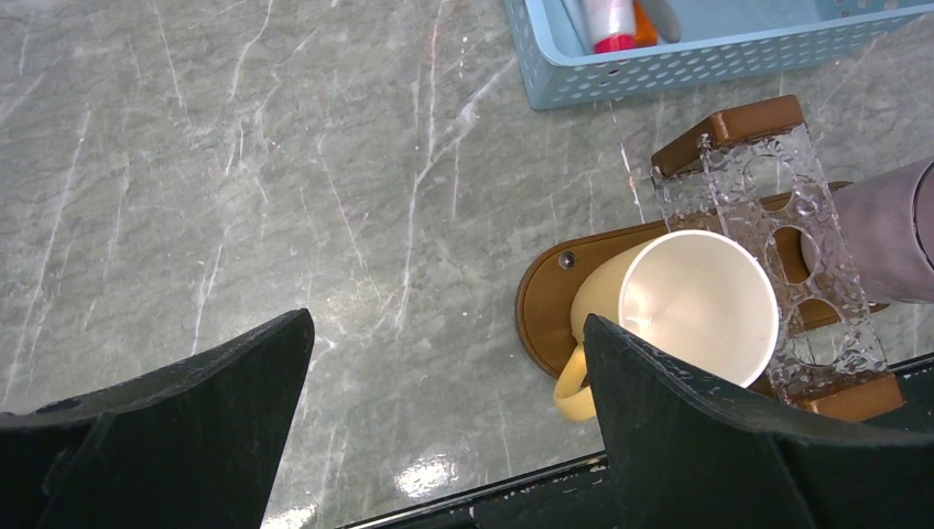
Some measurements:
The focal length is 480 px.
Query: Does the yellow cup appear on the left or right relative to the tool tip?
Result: right
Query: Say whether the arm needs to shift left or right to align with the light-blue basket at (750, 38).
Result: right
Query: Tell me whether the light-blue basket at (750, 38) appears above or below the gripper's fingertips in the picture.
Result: above
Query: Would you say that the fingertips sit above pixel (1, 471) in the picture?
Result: yes
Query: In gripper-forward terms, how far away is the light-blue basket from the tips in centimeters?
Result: about 22.1 centimetres
